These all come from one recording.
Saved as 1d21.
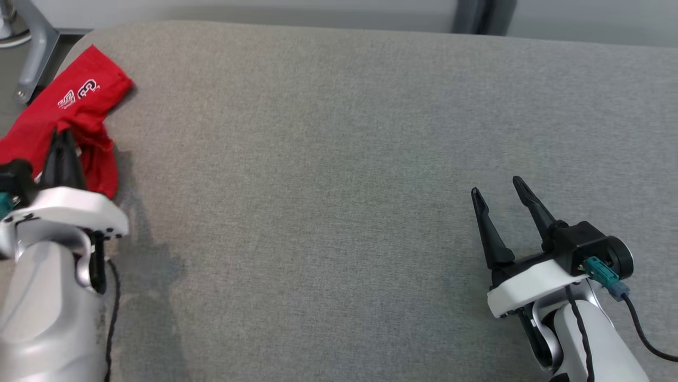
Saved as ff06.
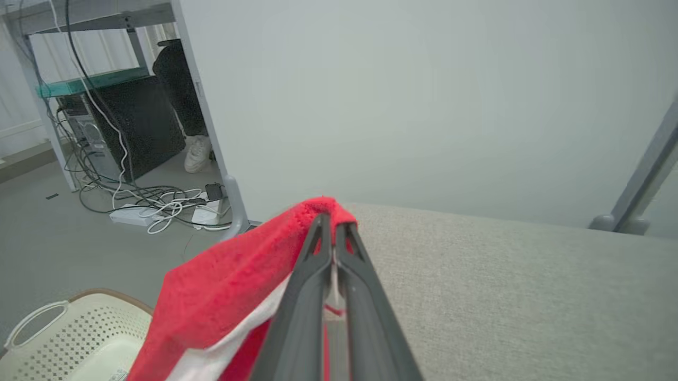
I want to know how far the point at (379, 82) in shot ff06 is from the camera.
approximately 20.9 inches
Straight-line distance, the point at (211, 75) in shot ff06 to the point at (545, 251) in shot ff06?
approximately 28.1 inches
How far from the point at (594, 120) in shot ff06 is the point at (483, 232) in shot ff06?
approximately 15.5 inches
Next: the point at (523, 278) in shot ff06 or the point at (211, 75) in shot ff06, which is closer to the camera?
the point at (523, 278) in shot ff06
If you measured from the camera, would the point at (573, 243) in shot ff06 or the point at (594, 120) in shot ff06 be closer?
the point at (573, 243) in shot ff06
